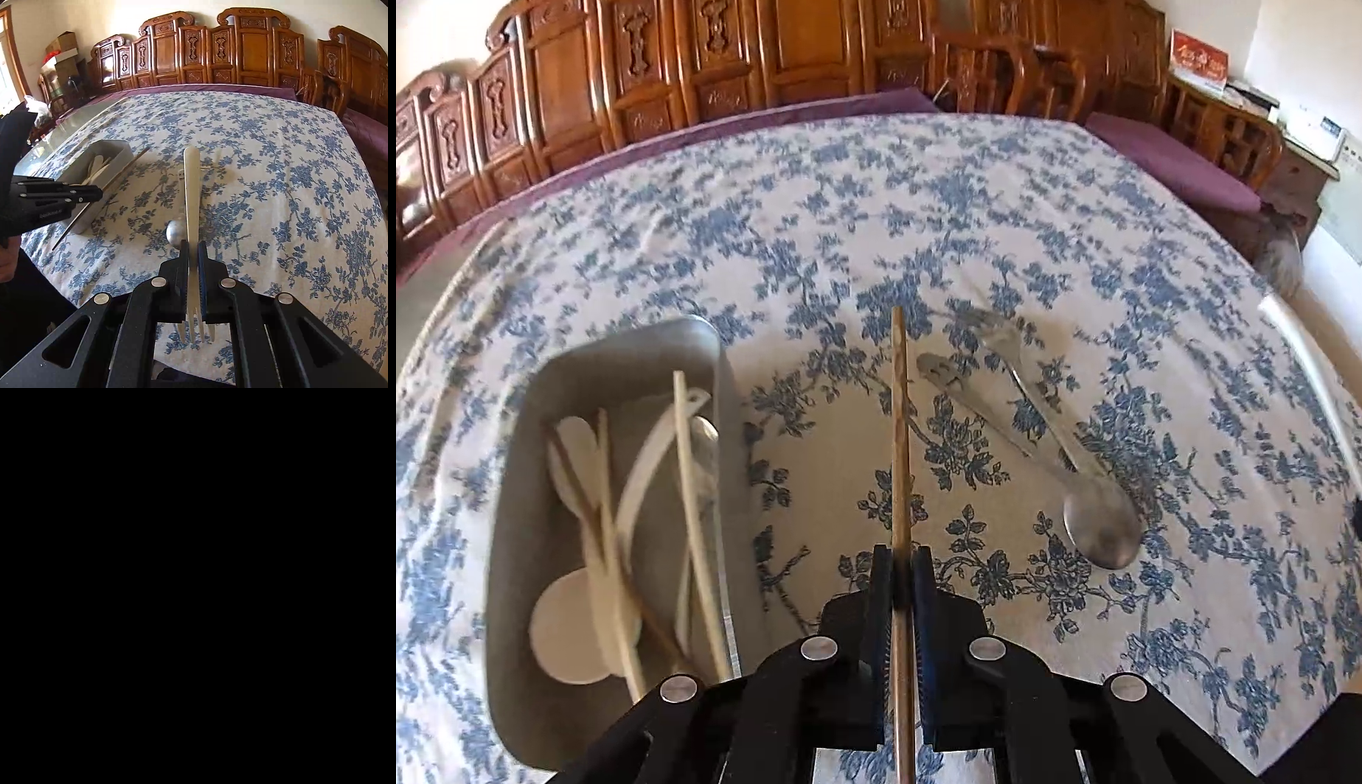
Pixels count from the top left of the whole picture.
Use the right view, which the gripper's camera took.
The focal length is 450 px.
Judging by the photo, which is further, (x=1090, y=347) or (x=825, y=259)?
(x=825, y=259)

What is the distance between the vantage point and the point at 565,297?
337mm

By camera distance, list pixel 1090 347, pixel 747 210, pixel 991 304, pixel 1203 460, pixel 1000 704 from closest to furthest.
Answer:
pixel 1000 704 → pixel 1203 460 → pixel 1090 347 → pixel 991 304 → pixel 747 210

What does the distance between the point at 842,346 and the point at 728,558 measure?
15.9cm

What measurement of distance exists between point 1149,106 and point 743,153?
1.410m

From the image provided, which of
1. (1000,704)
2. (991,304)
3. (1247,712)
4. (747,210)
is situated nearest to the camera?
(1000,704)

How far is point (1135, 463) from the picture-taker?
0.727 feet

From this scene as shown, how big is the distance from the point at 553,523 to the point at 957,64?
45.46 inches

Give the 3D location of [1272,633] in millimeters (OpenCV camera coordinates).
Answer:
(214, 123, 148)

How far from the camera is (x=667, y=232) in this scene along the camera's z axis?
0.388 m

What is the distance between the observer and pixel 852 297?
0.307m

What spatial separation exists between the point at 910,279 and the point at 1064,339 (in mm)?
116

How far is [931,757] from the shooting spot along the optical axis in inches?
5.35

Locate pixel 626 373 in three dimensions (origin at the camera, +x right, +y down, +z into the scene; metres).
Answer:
(-0.145, -0.015, 0.233)

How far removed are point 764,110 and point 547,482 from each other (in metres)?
1.139

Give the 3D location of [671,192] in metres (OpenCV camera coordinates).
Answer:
(-0.240, -0.237, 0.452)

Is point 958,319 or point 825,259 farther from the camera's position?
point 825,259

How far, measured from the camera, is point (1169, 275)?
341 millimetres

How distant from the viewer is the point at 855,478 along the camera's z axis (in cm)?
22.0

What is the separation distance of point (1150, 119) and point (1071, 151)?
109.2 centimetres

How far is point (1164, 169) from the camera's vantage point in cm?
77.7

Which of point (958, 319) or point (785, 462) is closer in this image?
point (785, 462)

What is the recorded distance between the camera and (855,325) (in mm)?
290
